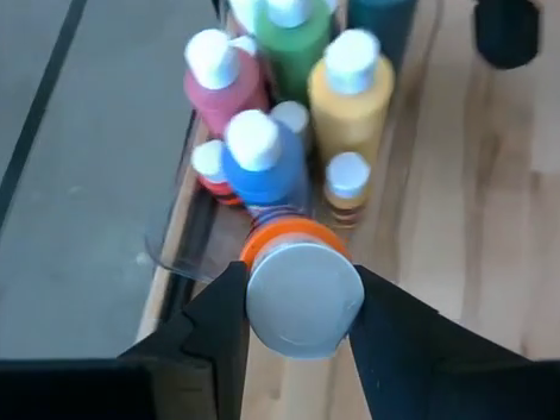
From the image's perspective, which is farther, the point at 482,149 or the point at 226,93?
the point at 482,149

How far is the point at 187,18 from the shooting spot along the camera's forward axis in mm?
1479

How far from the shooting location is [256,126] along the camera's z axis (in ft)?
0.656

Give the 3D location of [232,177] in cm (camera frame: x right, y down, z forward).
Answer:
(-2.7, -1.8, 21.8)

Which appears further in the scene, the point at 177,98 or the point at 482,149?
the point at 177,98

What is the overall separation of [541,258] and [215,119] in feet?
0.930

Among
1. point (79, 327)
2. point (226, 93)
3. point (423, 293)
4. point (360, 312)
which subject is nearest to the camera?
point (360, 312)

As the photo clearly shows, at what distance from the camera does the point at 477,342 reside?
65mm

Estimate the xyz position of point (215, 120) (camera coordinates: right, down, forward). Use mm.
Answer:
(-43, -59, 253)

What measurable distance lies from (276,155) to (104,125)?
139.4 cm

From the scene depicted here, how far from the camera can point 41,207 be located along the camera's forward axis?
1351mm

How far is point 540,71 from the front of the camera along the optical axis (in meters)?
0.365

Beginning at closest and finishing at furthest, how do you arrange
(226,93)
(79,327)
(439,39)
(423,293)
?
1. (226,93)
2. (423,293)
3. (439,39)
4. (79,327)

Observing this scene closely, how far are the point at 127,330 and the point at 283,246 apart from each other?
49.82 inches

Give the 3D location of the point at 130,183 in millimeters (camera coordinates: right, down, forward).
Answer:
(-528, -92, 1329)

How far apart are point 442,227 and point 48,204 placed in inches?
55.50

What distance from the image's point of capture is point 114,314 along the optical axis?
121.3 centimetres

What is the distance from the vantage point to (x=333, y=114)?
22.8 cm

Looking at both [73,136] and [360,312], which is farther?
[73,136]

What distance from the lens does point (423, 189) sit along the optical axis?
0.350 m

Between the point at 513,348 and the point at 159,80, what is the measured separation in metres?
1.415

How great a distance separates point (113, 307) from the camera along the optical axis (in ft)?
4.003

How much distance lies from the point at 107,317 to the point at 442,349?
1332 mm
